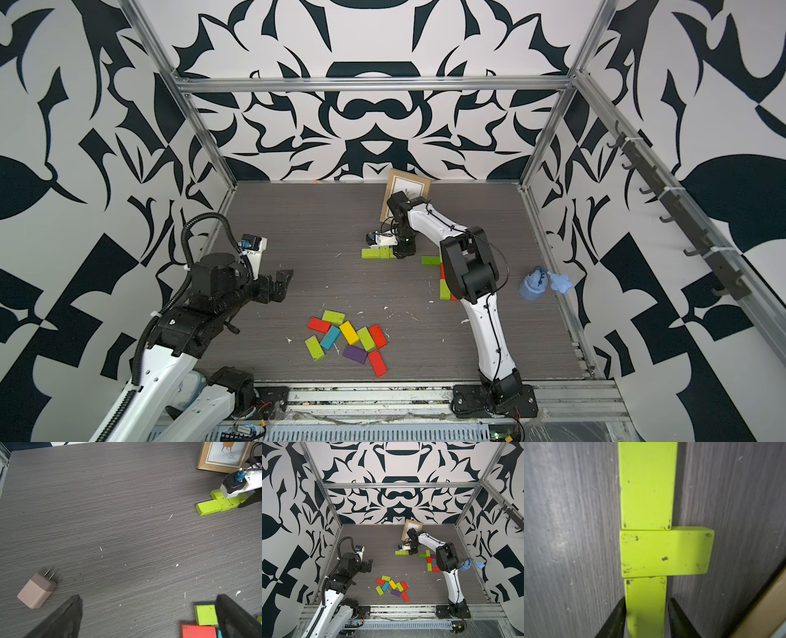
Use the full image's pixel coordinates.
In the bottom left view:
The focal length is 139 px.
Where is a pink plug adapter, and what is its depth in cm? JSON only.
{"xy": [37, 591], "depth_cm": 25.2}
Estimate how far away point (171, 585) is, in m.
0.288
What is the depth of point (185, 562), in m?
0.310
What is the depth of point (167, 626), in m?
0.256
